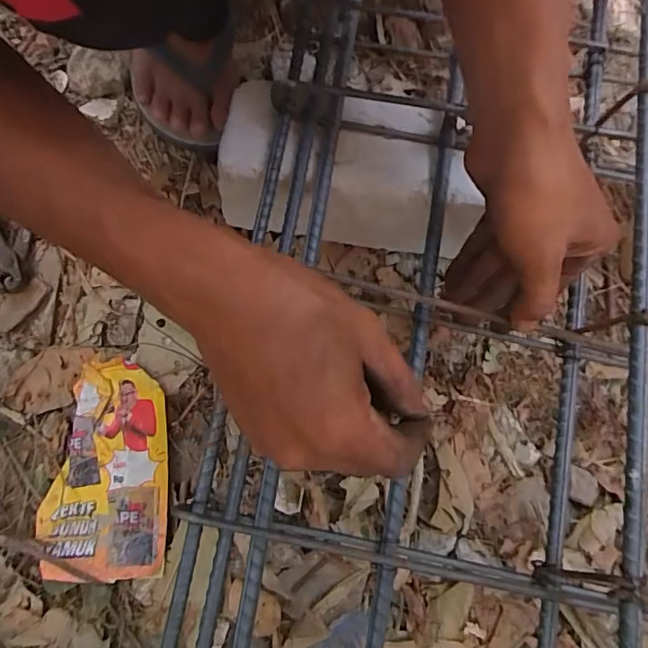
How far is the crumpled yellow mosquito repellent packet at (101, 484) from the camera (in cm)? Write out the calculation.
Edge pixels: (114, 358), (105, 582)
Physical size ≈ 20.1 cm
Apparent size = √((114 - 105)² + (582 - 358)²) = 224 px
Focal length ≈ 510 px
Distance = focal length · physical size / apparent size = 510 · 20.1 / 224 = 45.8 cm
